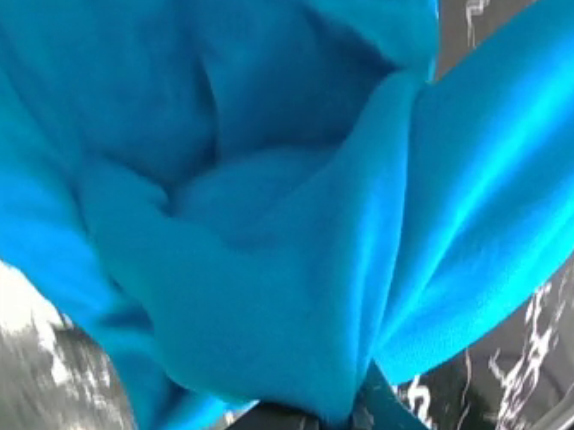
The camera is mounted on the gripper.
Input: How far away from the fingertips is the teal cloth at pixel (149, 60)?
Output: 12.3 cm
